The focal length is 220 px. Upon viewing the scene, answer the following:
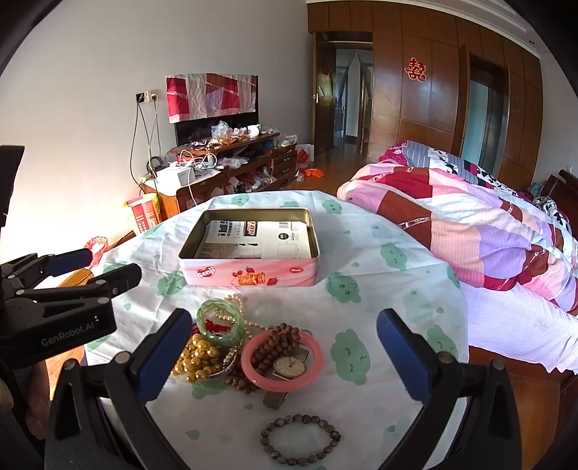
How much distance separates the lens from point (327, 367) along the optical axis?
205mm

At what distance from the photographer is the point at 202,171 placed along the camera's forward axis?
1297 mm

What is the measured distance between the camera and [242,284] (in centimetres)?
30.1

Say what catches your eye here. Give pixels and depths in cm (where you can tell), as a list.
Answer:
- pink open tin (248, 276): 29.2 cm
- patchwork quilt (487, 231)
- pink bangle (281, 362)
- grey bead bracelet (301, 439)
- green bangle (220, 322)

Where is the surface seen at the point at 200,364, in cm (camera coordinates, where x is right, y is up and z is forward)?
(-8.0, -11.6, 18.5)

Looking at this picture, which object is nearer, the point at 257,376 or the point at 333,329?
the point at 257,376

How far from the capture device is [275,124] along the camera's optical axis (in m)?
2.242

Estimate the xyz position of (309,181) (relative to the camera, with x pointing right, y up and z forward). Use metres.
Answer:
(0.296, 0.699, 2.302)

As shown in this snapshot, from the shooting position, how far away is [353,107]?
13.288 ft

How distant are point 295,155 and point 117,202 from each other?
5.550 ft

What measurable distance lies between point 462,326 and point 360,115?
16.214 ft

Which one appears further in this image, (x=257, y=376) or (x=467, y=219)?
(x=467, y=219)

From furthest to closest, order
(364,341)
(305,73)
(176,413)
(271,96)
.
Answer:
1. (305,73)
2. (271,96)
3. (364,341)
4. (176,413)

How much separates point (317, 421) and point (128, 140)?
64.97 inches

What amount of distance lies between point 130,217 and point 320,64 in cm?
318.8

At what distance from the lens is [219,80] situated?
4.258 ft

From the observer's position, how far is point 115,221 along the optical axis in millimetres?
1230

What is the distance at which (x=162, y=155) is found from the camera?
53.32 inches
